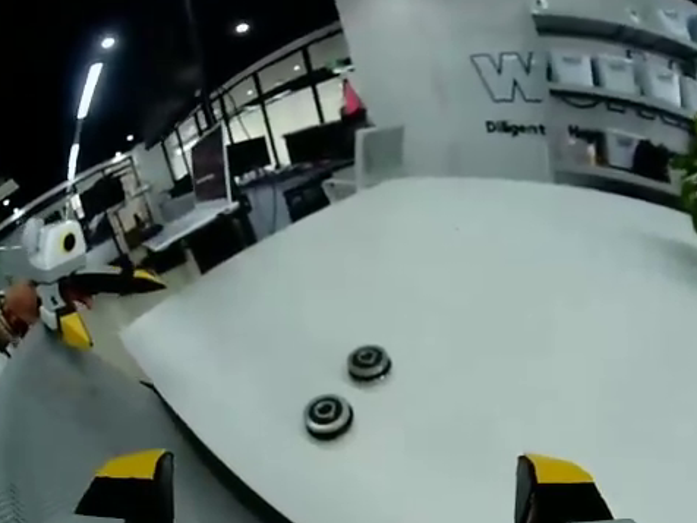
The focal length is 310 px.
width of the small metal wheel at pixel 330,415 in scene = 4.2cm
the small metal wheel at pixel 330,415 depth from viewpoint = 25.2cm
